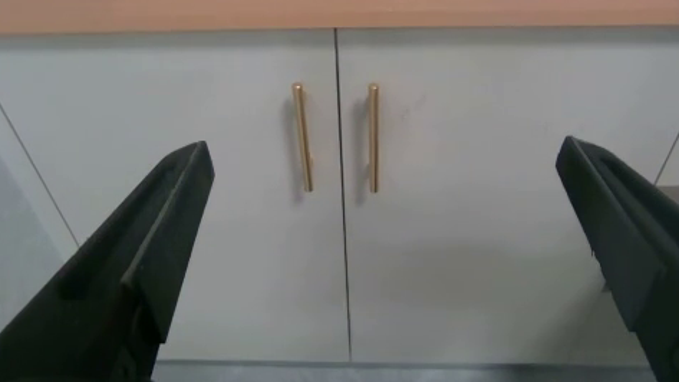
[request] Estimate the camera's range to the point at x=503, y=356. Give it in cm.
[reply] About 91.4 centimetres from the camera.
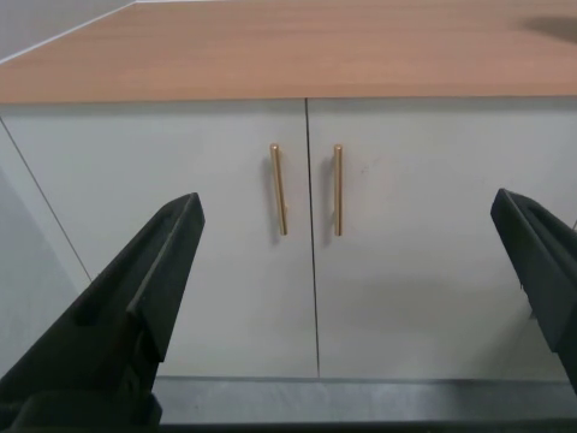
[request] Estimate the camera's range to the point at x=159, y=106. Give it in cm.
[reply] About 50.0 centimetres from the camera.
